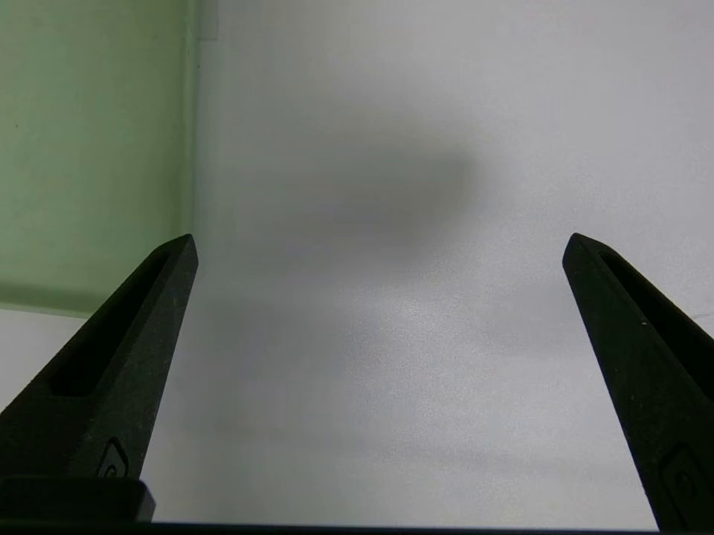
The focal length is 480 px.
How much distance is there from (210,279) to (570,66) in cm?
16.2

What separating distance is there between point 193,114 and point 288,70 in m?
0.041

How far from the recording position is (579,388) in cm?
20.7

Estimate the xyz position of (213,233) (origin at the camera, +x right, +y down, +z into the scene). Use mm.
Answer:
(-59, -14, 195)

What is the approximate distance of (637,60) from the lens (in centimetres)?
18.2

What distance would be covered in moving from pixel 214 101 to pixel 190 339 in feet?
0.325

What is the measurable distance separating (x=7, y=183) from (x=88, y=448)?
6.91 inches

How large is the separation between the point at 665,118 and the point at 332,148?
0.414ft

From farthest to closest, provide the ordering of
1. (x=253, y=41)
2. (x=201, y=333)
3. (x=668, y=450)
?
(x=201, y=333), (x=253, y=41), (x=668, y=450)

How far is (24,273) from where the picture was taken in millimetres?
198

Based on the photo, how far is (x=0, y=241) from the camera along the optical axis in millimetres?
195

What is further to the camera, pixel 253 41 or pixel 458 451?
pixel 458 451

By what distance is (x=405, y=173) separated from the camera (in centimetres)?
19.0

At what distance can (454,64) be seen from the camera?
18.2cm

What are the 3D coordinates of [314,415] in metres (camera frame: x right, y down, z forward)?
(-0.019, 0.065, 0.211)

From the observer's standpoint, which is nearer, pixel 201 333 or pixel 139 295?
pixel 139 295

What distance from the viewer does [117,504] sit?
5.3 cm

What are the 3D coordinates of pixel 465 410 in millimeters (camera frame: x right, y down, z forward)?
(46, 62, 210)

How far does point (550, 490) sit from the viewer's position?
0.711 ft

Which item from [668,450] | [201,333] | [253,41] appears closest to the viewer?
[668,450]

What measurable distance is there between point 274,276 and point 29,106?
0.384 feet

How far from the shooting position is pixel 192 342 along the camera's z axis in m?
0.205
